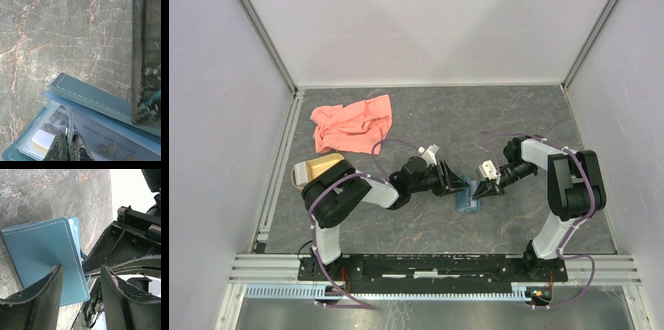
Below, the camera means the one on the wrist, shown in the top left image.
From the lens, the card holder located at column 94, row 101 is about 0.138 meters away.
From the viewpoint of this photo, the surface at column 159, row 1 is 0.112 meters away.
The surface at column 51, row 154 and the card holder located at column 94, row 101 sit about 0.038 meters from each other.
